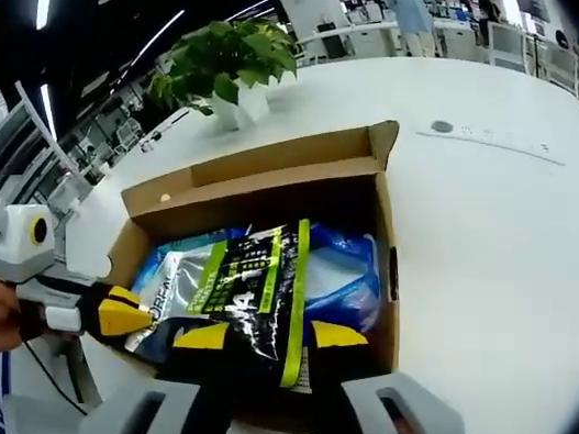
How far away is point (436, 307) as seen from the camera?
0.151 metres

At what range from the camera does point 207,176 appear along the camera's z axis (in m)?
0.367

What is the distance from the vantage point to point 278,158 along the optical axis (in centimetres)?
32.2

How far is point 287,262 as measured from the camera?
6.15 inches

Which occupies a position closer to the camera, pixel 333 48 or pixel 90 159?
pixel 333 48

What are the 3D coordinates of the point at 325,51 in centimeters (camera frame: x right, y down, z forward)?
(76.9, -318.4, 358.9)

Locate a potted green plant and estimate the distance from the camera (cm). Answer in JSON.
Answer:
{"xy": [219, 57], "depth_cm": 38.6}

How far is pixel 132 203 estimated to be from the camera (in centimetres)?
25.5

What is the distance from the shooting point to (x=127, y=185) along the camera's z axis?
0.687 metres

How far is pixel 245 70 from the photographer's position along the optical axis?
1.350 ft

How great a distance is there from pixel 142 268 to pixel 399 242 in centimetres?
30.4

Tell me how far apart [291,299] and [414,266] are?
12.2 cm

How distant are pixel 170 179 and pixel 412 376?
39.2 centimetres

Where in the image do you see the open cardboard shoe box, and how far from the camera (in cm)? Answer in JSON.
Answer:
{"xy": [246, 170], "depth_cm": 34.3}

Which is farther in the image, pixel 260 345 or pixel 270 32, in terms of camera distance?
pixel 270 32

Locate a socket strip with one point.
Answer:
(479, 136)

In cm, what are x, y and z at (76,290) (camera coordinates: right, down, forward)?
(-18.7, 6.5, 13.2)

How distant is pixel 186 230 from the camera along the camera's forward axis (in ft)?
0.792

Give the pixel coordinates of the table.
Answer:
(499, 238)

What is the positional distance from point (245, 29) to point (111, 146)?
5709mm

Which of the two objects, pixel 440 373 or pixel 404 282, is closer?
pixel 440 373
